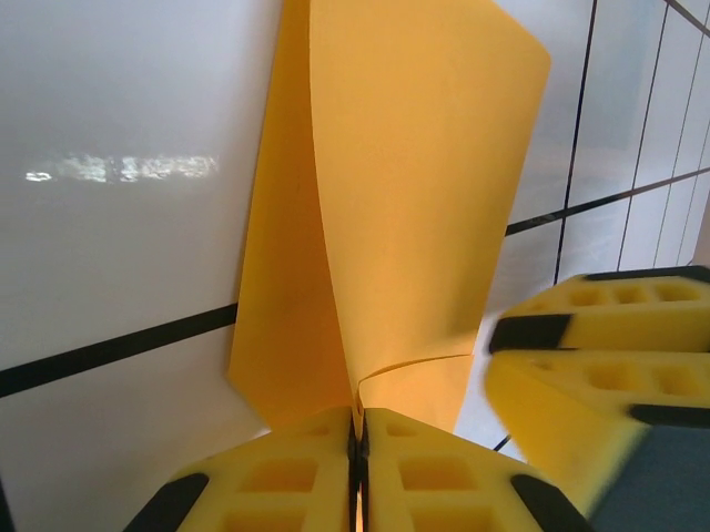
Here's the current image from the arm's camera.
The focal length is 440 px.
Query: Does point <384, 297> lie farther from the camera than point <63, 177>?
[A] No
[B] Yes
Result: [B]
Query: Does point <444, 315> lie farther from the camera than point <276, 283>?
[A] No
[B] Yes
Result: [B]
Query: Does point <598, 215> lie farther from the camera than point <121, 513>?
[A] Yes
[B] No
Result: [A]
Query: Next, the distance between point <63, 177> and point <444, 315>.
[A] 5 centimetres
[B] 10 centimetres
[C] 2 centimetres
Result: [B]
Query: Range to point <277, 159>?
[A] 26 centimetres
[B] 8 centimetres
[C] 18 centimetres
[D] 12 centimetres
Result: [B]
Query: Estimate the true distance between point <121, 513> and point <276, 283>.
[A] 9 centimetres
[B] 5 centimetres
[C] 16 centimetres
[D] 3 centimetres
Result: [B]
